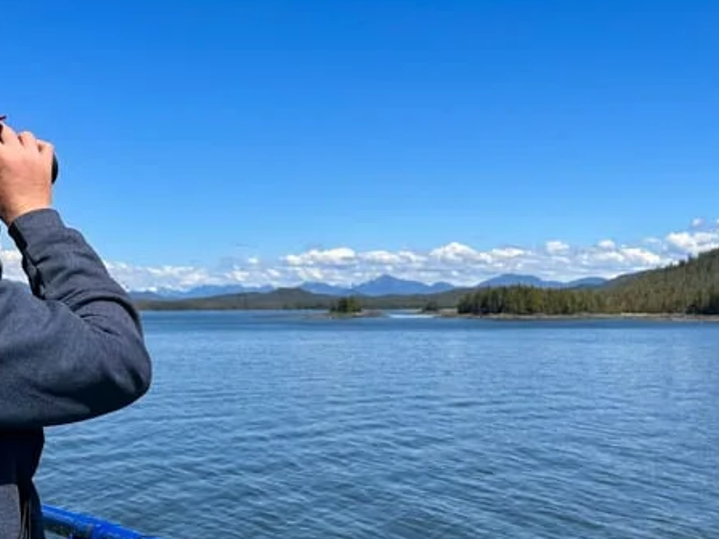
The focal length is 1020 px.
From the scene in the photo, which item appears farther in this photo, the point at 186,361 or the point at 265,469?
the point at 186,361

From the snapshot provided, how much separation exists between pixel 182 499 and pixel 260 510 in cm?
191

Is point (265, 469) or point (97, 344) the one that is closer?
point (97, 344)

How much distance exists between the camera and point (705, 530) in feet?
56.6

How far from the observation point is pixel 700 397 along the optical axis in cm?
4135

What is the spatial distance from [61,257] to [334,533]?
15.8m

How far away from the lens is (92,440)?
1081 inches

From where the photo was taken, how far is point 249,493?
2025 cm

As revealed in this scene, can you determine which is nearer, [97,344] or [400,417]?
[97,344]

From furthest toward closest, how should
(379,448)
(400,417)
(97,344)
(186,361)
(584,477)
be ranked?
(186,361) > (400,417) > (379,448) > (584,477) > (97,344)

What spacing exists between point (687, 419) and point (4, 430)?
112 ft

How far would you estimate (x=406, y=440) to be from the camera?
28.3 meters

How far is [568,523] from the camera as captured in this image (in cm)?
1743

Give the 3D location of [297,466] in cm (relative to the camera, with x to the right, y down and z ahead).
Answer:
(-146, 463, 2357)

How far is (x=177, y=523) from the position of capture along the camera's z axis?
17.7m

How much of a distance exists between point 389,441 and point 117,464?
310 inches

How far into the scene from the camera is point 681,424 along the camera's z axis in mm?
32136

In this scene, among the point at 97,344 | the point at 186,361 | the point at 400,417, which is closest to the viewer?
the point at 97,344

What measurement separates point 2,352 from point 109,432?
28.9 metres

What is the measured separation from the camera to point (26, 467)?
1658 mm

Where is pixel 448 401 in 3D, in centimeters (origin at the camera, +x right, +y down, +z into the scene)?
(348, 526, 3994)

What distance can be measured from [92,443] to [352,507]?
10.7 metres

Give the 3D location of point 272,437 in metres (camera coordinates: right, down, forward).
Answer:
(-2.52, 4.84, 28.90)
